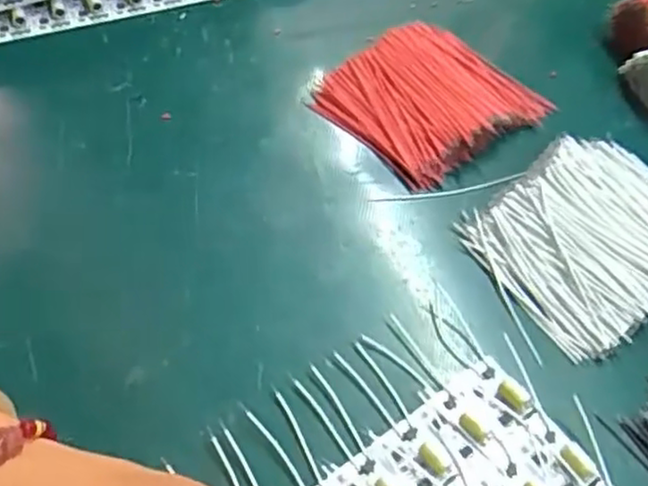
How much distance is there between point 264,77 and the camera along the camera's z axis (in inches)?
15.82

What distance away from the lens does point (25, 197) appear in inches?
13.95

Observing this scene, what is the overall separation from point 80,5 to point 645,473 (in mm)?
386

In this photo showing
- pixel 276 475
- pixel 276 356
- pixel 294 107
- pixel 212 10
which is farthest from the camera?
pixel 212 10

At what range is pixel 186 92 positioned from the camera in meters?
0.39

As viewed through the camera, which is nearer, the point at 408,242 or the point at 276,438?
the point at 276,438

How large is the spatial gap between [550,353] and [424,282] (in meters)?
0.06

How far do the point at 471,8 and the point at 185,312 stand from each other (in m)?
0.28

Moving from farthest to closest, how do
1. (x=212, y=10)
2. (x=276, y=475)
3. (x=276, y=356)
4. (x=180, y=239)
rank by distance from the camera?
1. (x=212, y=10)
2. (x=180, y=239)
3. (x=276, y=356)
4. (x=276, y=475)

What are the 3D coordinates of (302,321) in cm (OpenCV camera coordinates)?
(-1.0, 3.5, 31.6)

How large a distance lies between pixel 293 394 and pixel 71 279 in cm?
11.9

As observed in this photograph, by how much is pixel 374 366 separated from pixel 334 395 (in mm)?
22

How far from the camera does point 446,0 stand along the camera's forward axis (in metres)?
0.45

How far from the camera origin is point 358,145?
1.221 feet

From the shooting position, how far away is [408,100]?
0.38 metres

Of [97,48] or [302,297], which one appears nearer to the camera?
[302,297]

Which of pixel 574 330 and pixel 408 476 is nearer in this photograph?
pixel 408 476

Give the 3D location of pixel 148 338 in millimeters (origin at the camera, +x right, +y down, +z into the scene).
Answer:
(-77, 42, 309)

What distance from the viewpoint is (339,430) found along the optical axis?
28.8 cm

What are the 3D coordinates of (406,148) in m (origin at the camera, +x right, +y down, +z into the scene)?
(0.043, -0.049, 0.367)

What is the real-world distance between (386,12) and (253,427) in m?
0.28

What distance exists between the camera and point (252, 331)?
0.31 metres

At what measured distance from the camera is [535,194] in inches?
13.31
